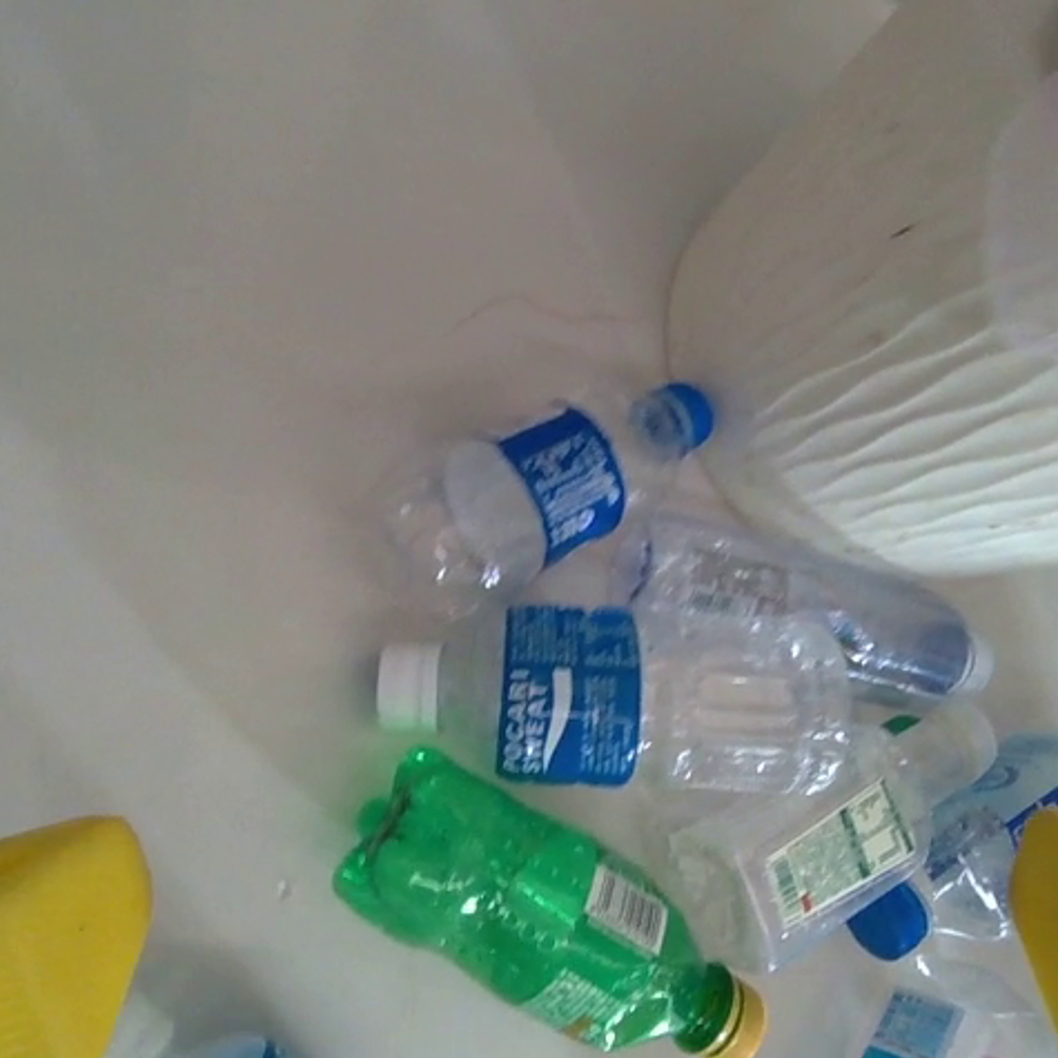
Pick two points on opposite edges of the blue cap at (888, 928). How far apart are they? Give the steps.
Real span ≈ 3.0 cm
Edges: (865, 945), (926, 903)
Span in the image = √((926 - 865)² + (945 - 903)²) = 74 px
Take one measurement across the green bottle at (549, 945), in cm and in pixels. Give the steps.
Real span ≈ 5.3 cm
Edges: (516, 1004), (604, 852)
Span in the image = √((604 - 516)² + (1004 - 852)²) = 176 px
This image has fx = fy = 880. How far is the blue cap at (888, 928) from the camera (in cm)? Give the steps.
Depth = focal length · real span / span in the image = 880 · 3.0 / 74 = 35.7 cm
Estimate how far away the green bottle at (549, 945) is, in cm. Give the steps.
Depth = focal length · real span / span in the image = 880 · 5.3 / 176 = 26.5 cm
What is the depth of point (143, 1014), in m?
0.27
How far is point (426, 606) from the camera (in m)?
0.29
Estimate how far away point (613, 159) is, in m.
0.42
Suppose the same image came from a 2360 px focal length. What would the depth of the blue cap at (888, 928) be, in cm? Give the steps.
Depth = focal length · real span / span in the image = 2360 · 3.0 / 74 = 95.7 cm
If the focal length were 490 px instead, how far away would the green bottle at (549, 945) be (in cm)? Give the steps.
Depth = focal length · real span / span in the image = 490 · 5.3 / 176 = 14.8 cm
